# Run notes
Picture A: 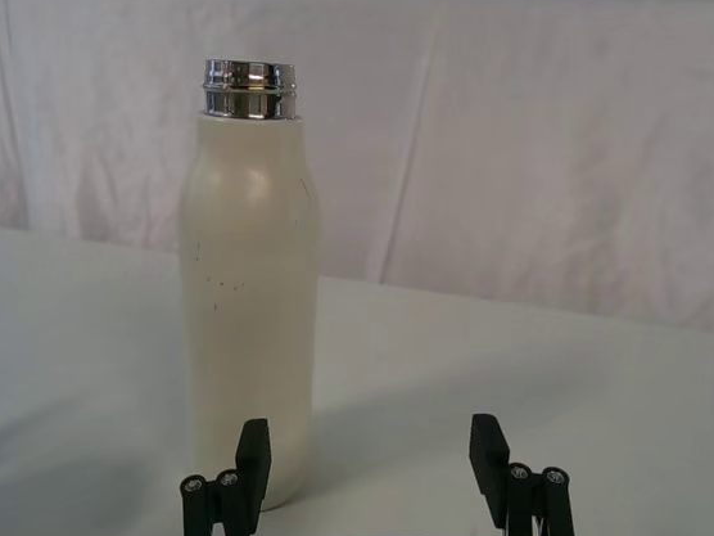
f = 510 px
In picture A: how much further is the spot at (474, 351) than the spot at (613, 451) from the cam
around 11.0cm
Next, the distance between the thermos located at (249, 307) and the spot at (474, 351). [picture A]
around 27.1cm
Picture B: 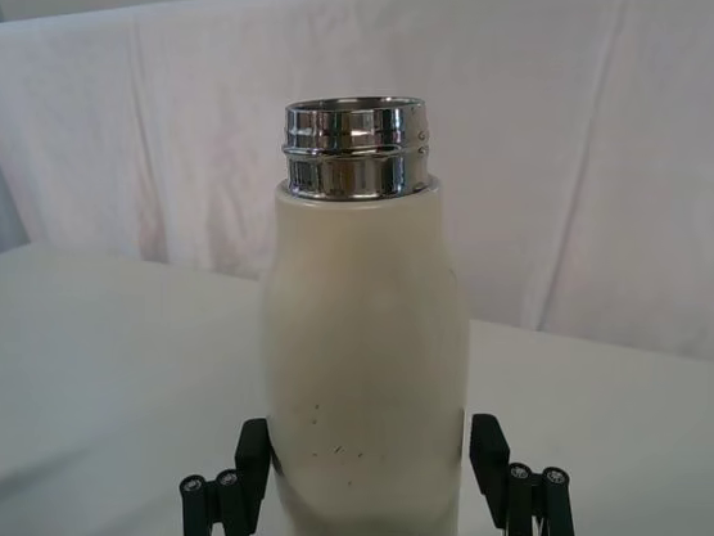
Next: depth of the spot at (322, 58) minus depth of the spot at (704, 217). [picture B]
around 9.9cm
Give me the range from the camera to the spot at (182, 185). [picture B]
around 66.0cm
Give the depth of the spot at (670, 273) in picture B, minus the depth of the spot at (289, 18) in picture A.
-10.4cm
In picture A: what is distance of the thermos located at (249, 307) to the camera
around 22.8cm
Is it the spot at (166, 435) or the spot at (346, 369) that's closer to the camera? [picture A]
the spot at (166, 435)
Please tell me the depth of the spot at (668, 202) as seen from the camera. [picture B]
around 41.9cm
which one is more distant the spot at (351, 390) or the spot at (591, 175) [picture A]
the spot at (591, 175)
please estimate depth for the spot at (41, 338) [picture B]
around 48.3cm
